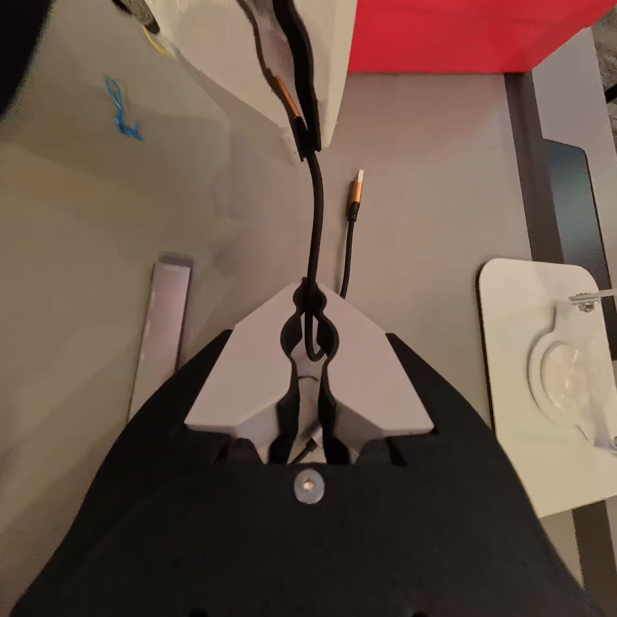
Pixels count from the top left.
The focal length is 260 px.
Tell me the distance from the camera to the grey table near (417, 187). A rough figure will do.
0.24 metres
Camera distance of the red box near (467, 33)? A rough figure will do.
0.22 metres
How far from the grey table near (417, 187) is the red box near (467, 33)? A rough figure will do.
0.13 metres
